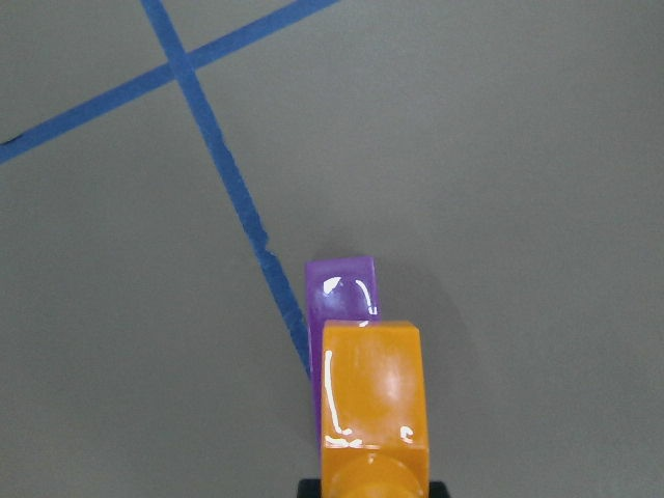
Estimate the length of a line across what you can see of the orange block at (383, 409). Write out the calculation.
True span ≈ 3.2 cm
Edges: (322, 409), (424, 409)
Apparent span = 424 − 322 = 102 px
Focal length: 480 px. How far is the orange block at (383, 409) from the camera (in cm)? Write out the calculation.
Depth = focal length × true span ÷ apparent span = 480 × 3.2 ÷ 102 = 15.1 cm
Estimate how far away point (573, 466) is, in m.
0.222
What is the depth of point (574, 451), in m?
0.223
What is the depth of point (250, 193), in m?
0.237
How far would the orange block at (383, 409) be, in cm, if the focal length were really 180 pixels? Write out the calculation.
Depth = focal length × true span ÷ apparent span = 180 × 3.2 ÷ 102 = 5.6 cm
